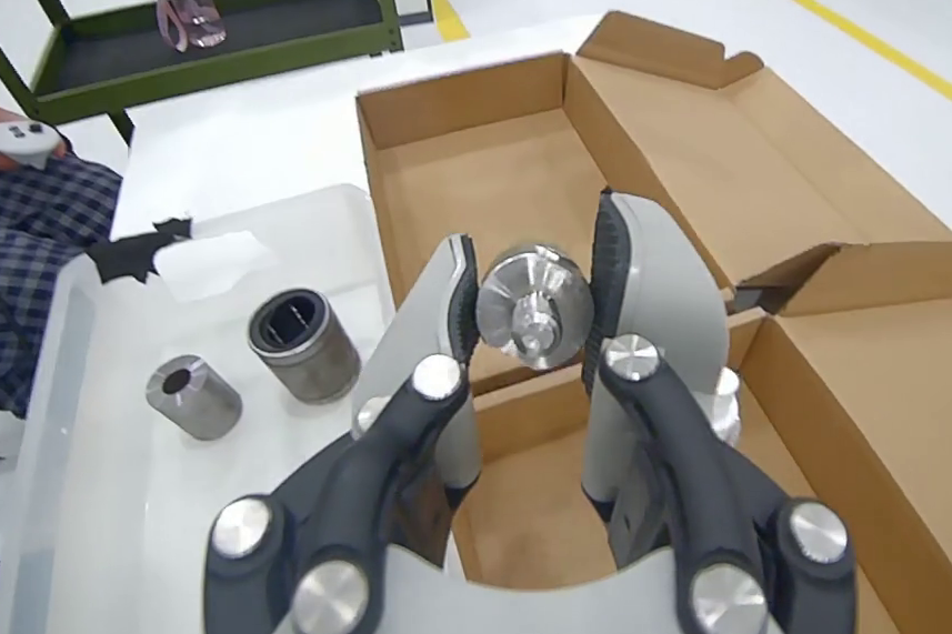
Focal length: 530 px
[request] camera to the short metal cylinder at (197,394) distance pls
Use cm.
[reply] 32.4 cm
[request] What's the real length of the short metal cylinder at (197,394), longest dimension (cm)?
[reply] 6.1 cm
